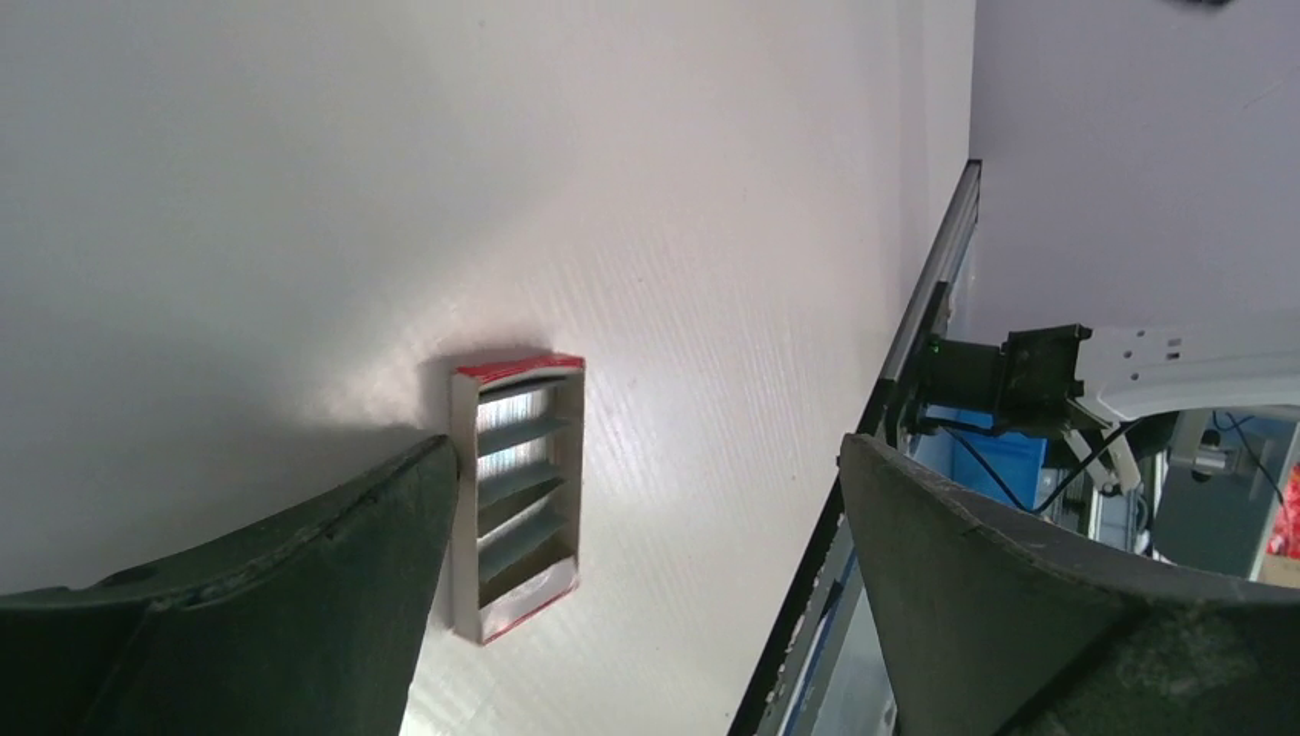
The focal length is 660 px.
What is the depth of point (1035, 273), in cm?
82.9
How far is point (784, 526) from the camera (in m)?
0.370
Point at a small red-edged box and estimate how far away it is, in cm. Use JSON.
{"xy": [517, 399], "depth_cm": 16.5}
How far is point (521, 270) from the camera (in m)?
0.165
